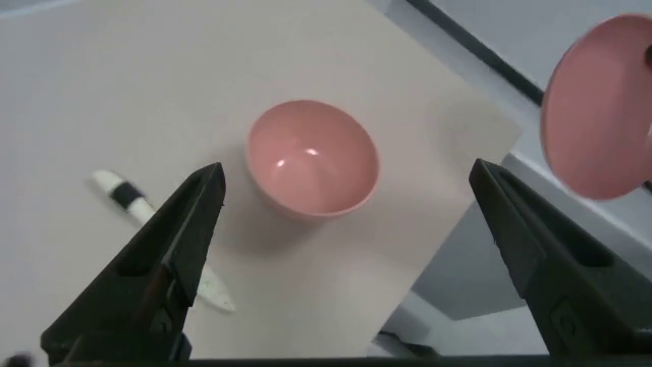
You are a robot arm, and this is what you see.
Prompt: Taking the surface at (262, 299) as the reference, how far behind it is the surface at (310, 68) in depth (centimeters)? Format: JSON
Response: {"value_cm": 20.5}

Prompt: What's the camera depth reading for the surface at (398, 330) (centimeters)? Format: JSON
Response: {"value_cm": 107.3}

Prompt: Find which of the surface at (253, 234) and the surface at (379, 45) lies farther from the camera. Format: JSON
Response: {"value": "surface at (379, 45)"}

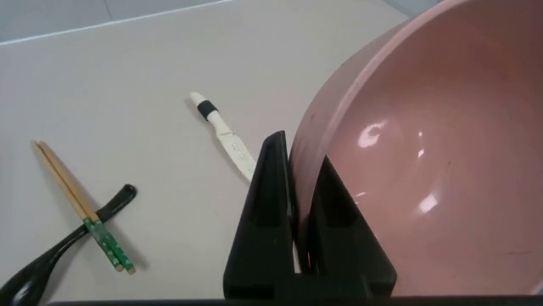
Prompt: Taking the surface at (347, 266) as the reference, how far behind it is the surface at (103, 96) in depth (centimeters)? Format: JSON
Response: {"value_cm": 35.5}

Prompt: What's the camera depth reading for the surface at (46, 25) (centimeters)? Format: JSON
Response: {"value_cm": 47.8}

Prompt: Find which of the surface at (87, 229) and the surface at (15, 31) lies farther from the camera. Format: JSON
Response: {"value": "surface at (15, 31)"}

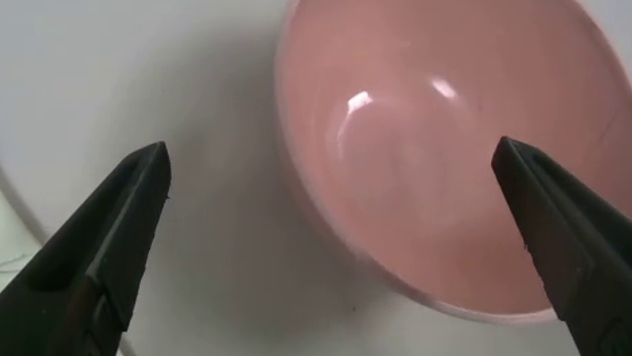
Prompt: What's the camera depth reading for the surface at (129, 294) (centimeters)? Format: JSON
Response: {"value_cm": 9.6}

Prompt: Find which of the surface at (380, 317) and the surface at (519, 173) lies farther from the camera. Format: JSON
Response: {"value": "surface at (380, 317)"}

